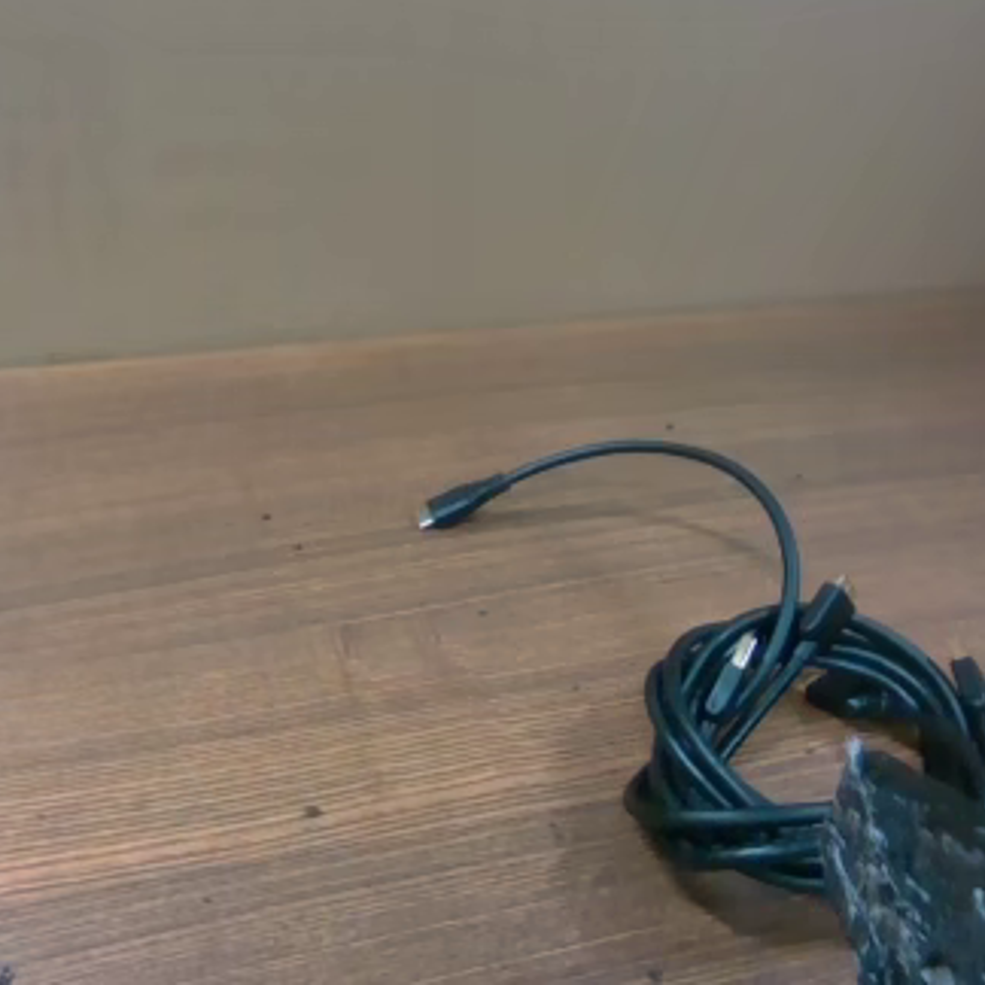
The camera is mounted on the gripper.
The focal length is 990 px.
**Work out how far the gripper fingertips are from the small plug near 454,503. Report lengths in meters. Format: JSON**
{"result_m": 0.359}

